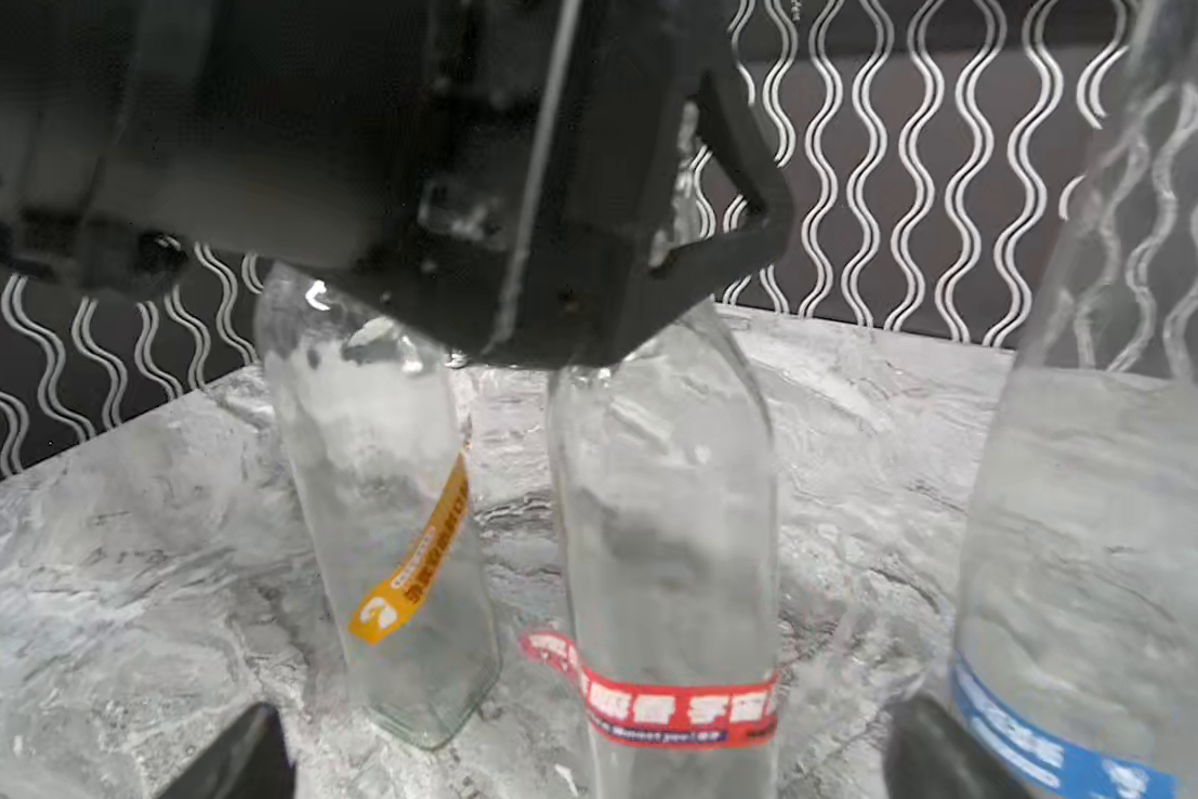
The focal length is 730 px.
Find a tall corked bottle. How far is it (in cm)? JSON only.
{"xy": [1163, 426], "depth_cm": 16.9}
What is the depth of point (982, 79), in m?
0.579
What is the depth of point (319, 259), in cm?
10.8
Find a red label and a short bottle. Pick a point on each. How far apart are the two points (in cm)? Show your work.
Red label: pixel (671, 707), depth ≈ 18.3 cm
Short bottle: pixel (386, 508), depth ≈ 27.9 cm
Difference across the image ≈ 10.2 cm
Depth difference = 27.9 - 18.3 = 9.6 cm
Straight-line distance = sqrt(difference across the image^2 + depth difference^2) = sqrt(10.2^2 + 9.6^2) = 14.0 cm
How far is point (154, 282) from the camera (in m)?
0.104
